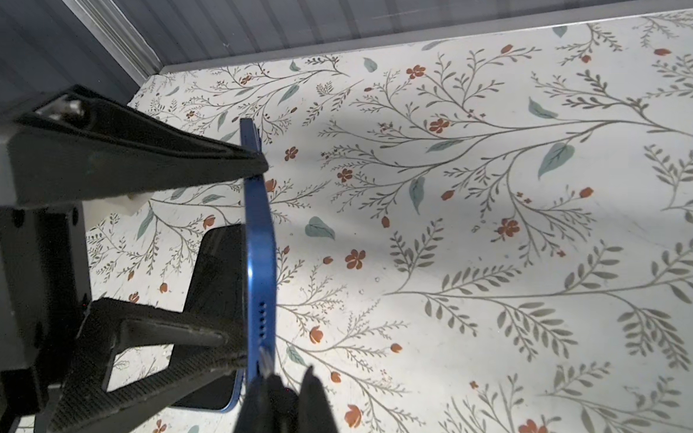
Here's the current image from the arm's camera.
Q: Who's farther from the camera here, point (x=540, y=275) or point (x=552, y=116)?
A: point (x=552, y=116)
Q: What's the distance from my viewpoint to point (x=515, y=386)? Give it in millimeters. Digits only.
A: 242
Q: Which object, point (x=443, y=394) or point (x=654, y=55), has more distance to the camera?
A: point (x=654, y=55)
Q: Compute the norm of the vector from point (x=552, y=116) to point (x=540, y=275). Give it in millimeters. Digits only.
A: 123
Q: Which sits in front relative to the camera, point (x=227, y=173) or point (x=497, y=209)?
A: point (x=227, y=173)
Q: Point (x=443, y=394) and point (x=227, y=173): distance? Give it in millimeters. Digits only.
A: 191
